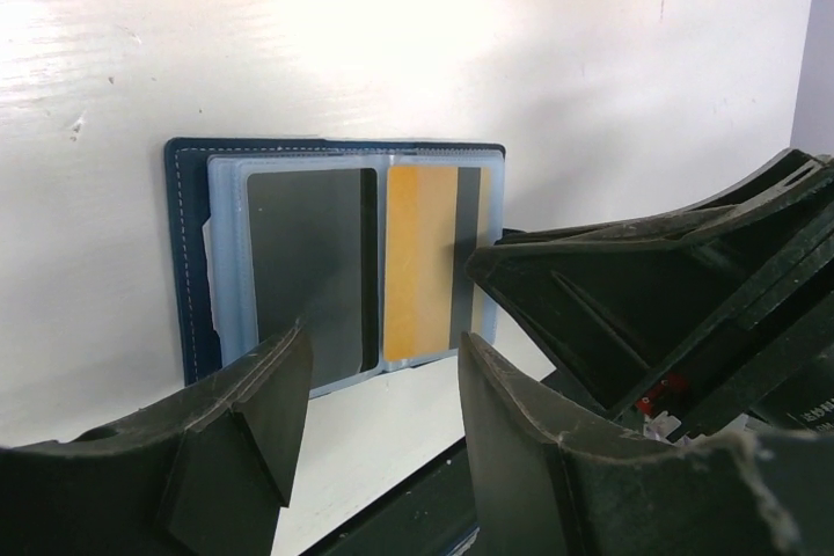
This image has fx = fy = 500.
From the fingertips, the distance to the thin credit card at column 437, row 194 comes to four inches.
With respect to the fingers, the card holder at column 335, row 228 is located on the left.
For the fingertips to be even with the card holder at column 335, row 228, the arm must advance two inches.
